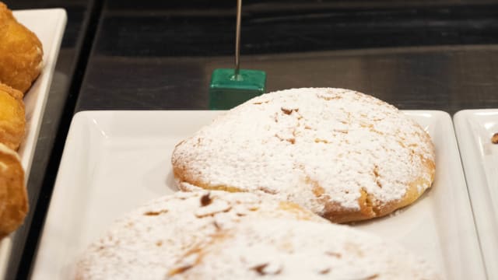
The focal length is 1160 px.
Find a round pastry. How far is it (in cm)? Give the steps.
Position in the image: (313, 153)
Edges: (176, 146), (433, 158)
Size in pixels = √((433 - 176)² + (158 - 146)²) = 257 px
Real size ≈ 12.5 cm
Depth = focal length · real size / size in pixels = 1160 · 12.5 / 257 = 56.4 cm
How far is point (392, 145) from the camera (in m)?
0.568
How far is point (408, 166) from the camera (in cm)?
56.1
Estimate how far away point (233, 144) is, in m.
0.565
